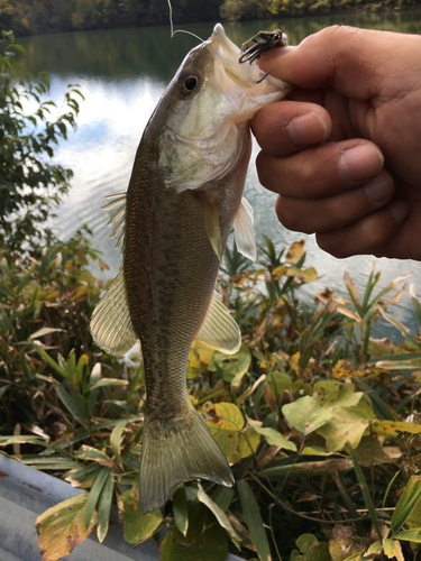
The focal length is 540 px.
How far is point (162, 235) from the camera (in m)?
0.248
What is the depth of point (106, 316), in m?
0.272
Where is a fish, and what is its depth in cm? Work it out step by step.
Pixel: (182, 253)
Opposite edges: (145, 512), (219, 24)
Size in the image = sqrt((219 - 145)^2 + (512 - 24)^2) = 494 px
Actual size ≈ 23.0 cm
Distance = focal length * actual size / size in the image = 540 * 23.0 / 494 = 25.1 cm
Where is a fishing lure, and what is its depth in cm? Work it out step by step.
Pixel: (262, 45)
Opposite edges: (238, 60), (285, 34)
Size in the image = sqrt((285 - 238)^2 + (60 - 34)^2) = 54 px
Actual size ≈ 2.3 cm
Distance = focal length * actual size / size in the image = 540 * 2.3 / 54 = 23.0 cm
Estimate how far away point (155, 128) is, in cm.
24.1
